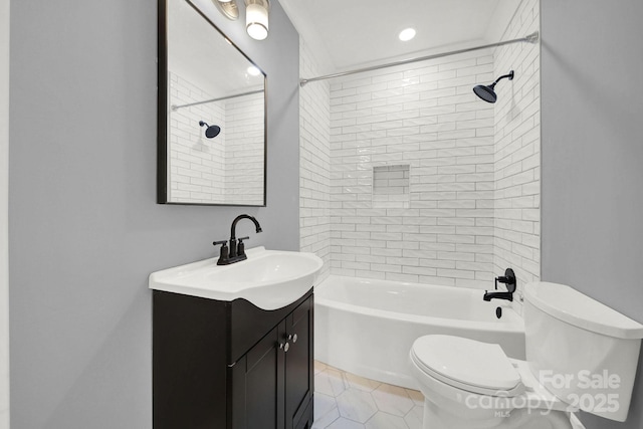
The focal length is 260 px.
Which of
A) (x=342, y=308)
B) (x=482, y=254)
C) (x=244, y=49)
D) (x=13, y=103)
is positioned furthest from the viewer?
(x=482, y=254)

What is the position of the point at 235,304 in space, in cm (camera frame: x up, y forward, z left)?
(-29, 82, 28)

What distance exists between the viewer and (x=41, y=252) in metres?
0.66

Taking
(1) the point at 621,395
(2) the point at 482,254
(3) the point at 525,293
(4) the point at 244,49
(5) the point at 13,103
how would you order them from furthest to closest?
(2) the point at 482,254, (4) the point at 244,49, (3) the point at 525,293, (1) the point at 621,395, (5) the point at 13,103

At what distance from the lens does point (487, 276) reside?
2438mm

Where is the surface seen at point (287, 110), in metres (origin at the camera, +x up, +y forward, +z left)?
(0.82, 2.01, 0.26)

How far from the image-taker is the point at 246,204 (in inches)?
57.9

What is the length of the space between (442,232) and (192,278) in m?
2.35

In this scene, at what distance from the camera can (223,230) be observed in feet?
4.38

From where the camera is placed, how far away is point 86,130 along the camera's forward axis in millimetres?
755

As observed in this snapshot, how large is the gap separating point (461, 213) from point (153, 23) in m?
2.64

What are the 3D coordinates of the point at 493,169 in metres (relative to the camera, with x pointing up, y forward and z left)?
(0.43, 2.41, -1.63)

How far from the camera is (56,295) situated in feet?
2.28

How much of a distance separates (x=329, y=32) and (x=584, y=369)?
2691 millimetres

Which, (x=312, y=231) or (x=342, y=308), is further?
(x=312, y=231)

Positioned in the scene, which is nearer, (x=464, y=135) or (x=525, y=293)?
(x=525, y=293)

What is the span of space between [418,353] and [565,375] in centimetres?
53

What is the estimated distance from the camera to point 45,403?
2.21 ft

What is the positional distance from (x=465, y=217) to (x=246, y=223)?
2.10 meters

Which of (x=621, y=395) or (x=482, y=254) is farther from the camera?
(x=482, y=254)

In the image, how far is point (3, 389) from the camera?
21.0 inches

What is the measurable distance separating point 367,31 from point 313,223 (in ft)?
5.86

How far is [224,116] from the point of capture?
1344 millimetres
